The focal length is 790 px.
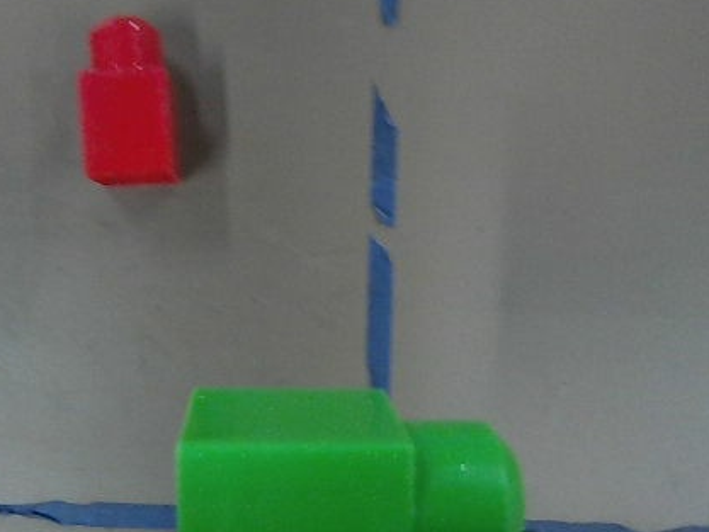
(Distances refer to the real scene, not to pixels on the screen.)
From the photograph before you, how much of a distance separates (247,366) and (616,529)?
162mm

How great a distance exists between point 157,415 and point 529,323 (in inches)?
5.99

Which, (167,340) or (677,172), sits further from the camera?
(677,172)

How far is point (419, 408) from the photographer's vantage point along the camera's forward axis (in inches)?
12.48

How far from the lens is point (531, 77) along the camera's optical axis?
12.61 inches

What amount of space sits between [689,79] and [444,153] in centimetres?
10.1

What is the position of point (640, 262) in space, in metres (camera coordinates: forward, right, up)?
(0.325, 0.113, 0.001)

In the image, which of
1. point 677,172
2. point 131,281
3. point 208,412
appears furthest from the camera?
point 677,172

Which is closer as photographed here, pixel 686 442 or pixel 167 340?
pixel 167 340

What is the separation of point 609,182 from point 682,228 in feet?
0.114

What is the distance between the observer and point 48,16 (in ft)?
0.987

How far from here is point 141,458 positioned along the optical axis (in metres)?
0.306

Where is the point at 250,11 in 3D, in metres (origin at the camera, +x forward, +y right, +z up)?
(0.309, -0.041, 0.099)

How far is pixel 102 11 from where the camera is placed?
0.994ft

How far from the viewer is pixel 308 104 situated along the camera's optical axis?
0.311 metres

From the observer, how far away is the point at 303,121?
31.1 cm

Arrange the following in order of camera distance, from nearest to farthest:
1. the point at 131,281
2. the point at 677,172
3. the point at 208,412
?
the point at 208,412
the point at 131,281
the point at 677,172

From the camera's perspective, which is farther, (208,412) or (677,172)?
(677,172)

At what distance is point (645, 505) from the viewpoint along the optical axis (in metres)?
0.326

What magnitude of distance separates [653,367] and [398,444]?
8.93 inches

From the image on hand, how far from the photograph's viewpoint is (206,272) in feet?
1.011

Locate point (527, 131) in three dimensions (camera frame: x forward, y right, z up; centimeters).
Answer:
(32.1, 6.8, 5.3)

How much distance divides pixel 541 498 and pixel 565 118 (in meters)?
0.152
